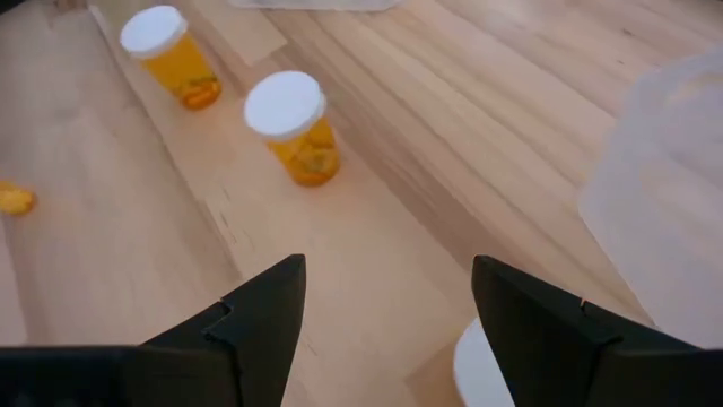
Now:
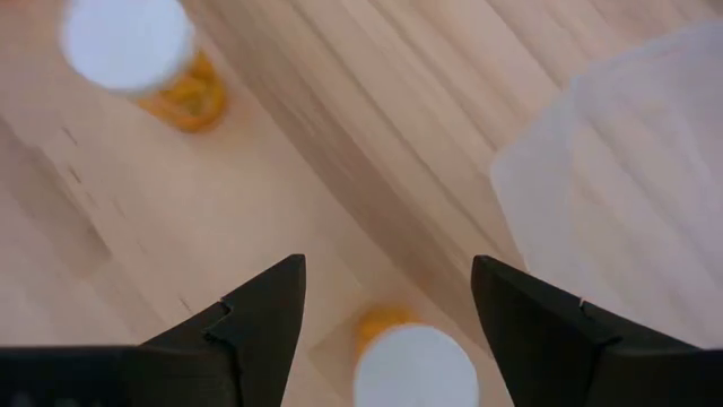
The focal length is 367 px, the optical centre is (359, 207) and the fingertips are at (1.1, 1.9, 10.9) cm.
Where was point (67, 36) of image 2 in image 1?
[246, 104]
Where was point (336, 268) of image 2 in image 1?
[432, 300]
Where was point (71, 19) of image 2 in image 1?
[252, 92]
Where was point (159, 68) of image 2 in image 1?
[298, 122]
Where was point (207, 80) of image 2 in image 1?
[328, 142]
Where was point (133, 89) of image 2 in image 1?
[276, 134]
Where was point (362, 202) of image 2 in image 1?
[457, 241]
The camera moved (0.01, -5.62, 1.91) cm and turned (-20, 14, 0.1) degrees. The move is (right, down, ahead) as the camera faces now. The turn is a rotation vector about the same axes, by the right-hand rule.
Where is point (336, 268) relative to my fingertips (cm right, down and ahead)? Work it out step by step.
In image 1: (432, 300)
Lens distortion: small
Corrected for the turn = (432, 300) rotated by (20, -14, -0.1) degrees = (340, 169)
Shift in y = 169 - 268 = -99 px
Pixels from centre = 169 - 207 = -38 px
Depth = (focal length * move down - pixels from centre * move ahead) / shift = (367 * (-5.62) - (-38) * 1.91) / (-99) = (-2062.54 - (-72.58)) / (-99) = -1989.96 / (-99) = 20.1 cm
Right of the camera = (x - centre x) * depth / focal length = (336 - 359) * 20.1 / 367 = -1.3 cm
Down from the camera = (y - centre y) * depth / focal length = (268 - 207) * 20.1 / 367 = 3.3 cm
Offset = (right, down, depth) - fingertips = (-1.3, 3.3, 20.1) - (1.1, 1.9, 10.9) = (-2.4, 1.4, 9.2) cm
Between the fingers? no
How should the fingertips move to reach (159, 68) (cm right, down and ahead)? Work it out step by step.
In image 1: (298, 122)
Lens distortion: small
Corrected for the turn = (298, 122) rotated by (20, -14, -0.1) degrees = (179, -47)
Shift in y = -47 - 68 = -115 px
Pixels from centre = -47 - 207 = -254 px
Depth = (focal length * move down - pixels from centre * move ahead) / shift = (367 * (-5.62) - (-254) * 1.91) / (-115) = (-2062.54 - (-485.14)) / (-115) = -1577.4 / (-115) = 13.7 cm
Right of the camera = (x - centre x) * depth / focal length = (159 - 359) * 13.7 / 367 = -7.5 cm
Down from the camera = (y - centre y) * depth / focal length = (68 - 207) * 13.7 / 367 = -5.2 cm
Offset = (right, down, depth) - fingertips = (-7.5, -5.2, 13.7) - (1.1, 1.9, 10.9) = (-8.6, -7.1, 2.8) cm
Between the fingers? no
